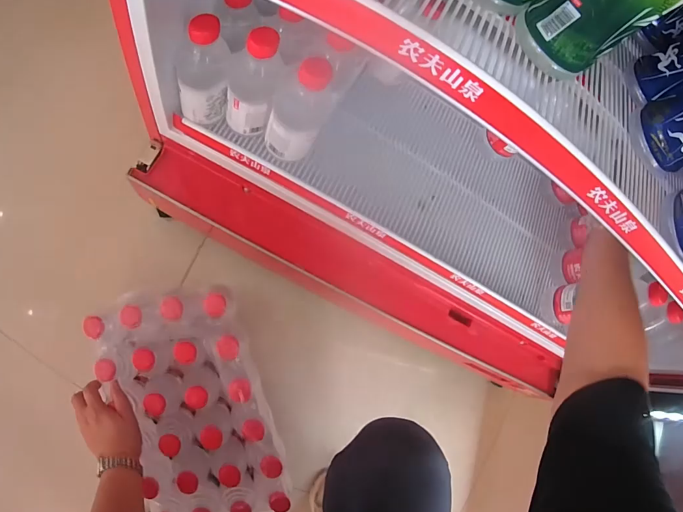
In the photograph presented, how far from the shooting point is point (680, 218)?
0.264 metres

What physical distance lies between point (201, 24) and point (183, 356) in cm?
40.7

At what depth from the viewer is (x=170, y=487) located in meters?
0.513

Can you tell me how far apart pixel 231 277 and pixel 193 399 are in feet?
1.074

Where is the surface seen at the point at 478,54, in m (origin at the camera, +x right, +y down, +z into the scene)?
(0.165, -0.248, 0.426)

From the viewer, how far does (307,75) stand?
13.88 inches

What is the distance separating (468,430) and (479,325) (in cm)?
34.7

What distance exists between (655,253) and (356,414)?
0.674 metres

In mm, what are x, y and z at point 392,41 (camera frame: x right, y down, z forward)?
(30, -133, 222)

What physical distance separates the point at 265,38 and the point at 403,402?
0.739 meters

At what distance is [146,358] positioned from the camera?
48.8cm

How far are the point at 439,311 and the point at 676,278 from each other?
0.400m

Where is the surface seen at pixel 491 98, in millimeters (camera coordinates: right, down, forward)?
(96, -102, 232)

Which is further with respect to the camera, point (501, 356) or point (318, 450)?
point (318, 450)

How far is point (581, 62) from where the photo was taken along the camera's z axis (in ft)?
0.768

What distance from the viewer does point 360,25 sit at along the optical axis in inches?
8.70

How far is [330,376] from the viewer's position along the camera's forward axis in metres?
0.805

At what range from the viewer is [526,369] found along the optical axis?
2.151ft

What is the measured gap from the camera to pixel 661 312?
43.2 cm
